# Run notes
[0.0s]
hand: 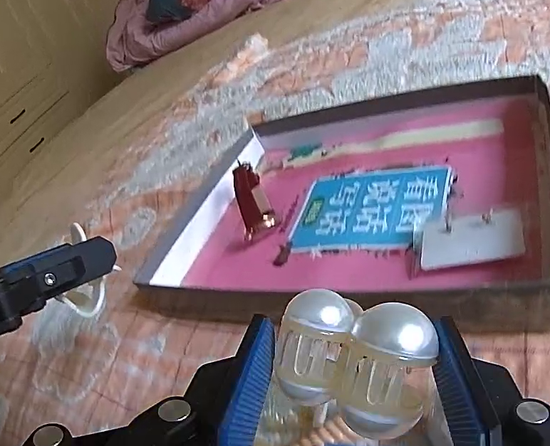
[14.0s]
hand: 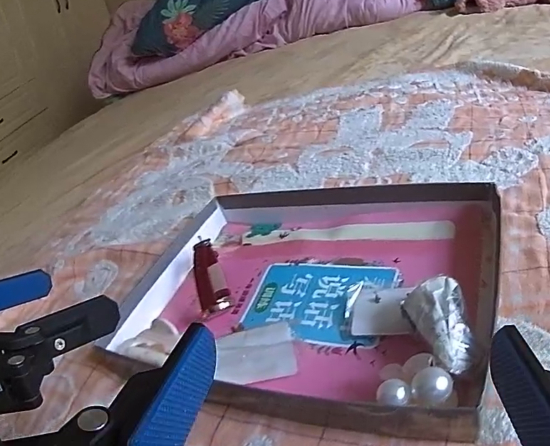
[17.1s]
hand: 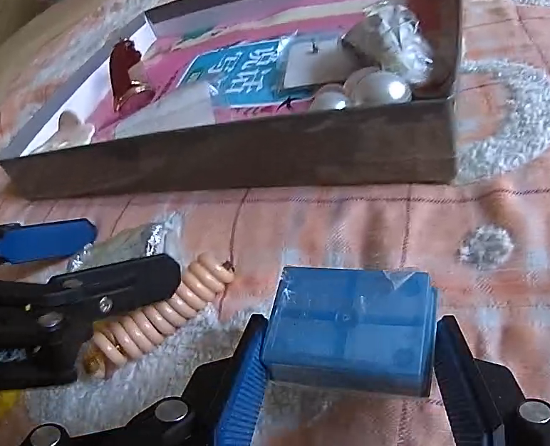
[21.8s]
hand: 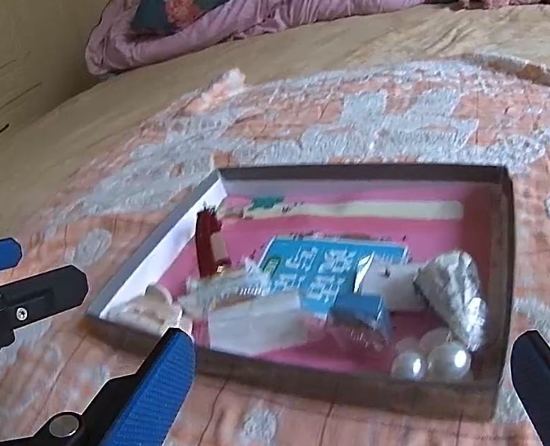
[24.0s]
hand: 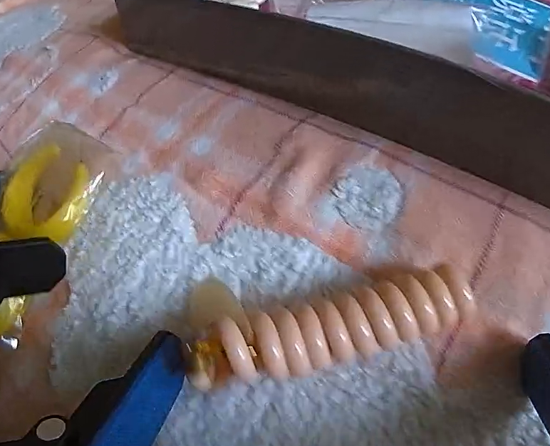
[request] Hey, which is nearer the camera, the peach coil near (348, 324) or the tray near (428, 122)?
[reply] the peach coil
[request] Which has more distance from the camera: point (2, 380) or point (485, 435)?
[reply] point (2, 380)
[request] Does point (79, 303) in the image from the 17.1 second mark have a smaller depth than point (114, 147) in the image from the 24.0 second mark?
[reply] yep
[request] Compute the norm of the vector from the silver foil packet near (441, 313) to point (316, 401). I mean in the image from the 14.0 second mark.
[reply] 9.4 centimetres
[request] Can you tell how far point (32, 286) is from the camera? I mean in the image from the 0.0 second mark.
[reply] 16.2 centimetres
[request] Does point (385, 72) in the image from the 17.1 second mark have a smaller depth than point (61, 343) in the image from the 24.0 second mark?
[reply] nope
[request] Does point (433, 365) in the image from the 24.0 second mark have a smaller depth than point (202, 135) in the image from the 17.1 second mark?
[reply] yep
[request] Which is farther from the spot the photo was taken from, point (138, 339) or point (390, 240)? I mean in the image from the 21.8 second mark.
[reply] point (390, 240)
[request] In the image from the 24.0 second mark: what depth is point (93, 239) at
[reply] 14.4 centimetres
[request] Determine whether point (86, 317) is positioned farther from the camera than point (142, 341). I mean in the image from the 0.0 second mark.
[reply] yep
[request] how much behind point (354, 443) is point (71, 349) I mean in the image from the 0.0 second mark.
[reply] 18.1 centimetres
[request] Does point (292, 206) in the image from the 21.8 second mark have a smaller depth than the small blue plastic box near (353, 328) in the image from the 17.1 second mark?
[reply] nope
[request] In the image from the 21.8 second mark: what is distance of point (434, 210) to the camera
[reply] 37.2 centimetres
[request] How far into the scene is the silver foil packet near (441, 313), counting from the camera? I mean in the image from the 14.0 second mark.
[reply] 25.2 centimetres
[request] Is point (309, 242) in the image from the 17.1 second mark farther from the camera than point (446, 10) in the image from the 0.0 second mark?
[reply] nope
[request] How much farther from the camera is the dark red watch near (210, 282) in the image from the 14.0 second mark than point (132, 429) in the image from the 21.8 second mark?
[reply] 28.1 centimetres
